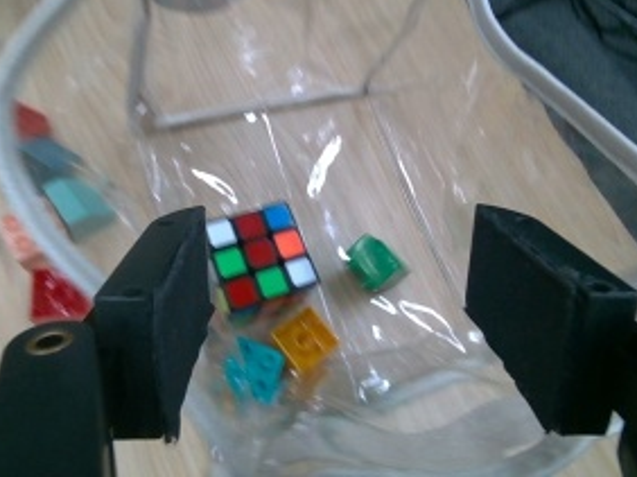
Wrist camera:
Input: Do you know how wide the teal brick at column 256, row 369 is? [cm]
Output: 4 centimetres
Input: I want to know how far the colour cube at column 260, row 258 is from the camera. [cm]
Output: 28 centimetres
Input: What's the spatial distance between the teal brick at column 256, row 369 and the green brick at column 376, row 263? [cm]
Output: 10 centimetres
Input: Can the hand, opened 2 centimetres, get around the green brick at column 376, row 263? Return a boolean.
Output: False
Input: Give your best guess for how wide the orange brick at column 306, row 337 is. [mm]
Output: 31 millimetres
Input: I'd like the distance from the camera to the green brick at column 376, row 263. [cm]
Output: 33 centimetres
